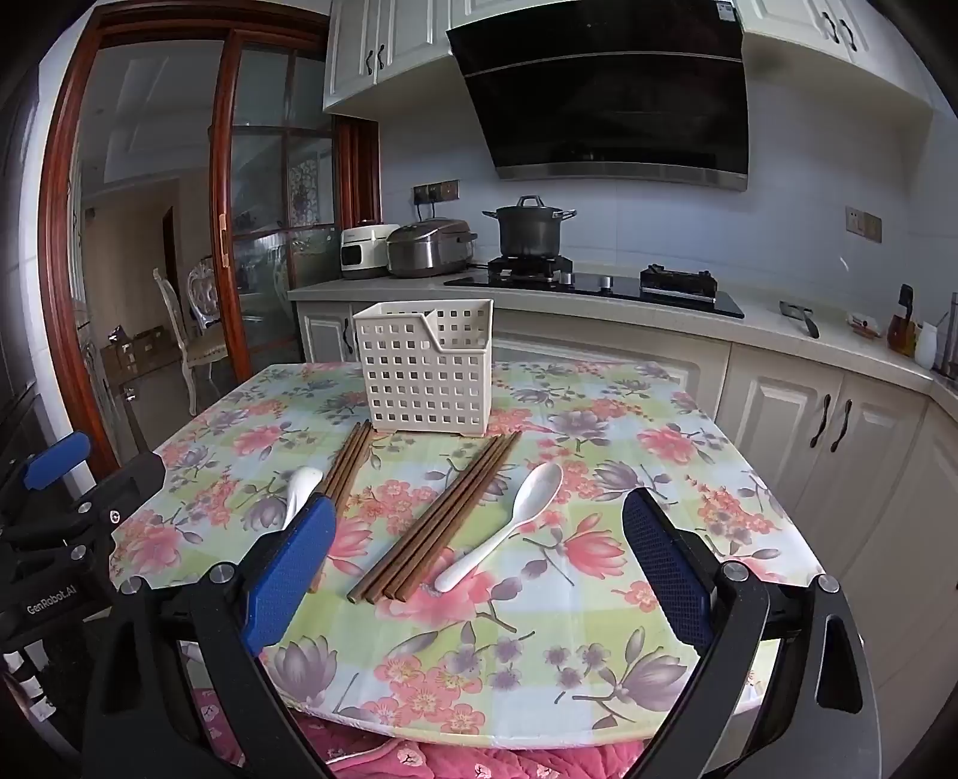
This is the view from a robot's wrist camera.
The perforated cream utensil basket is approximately 14.7 cm in width.
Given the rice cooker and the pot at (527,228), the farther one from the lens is the rice cooker.
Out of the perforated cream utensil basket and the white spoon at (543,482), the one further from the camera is the perforated cream utensil basket.
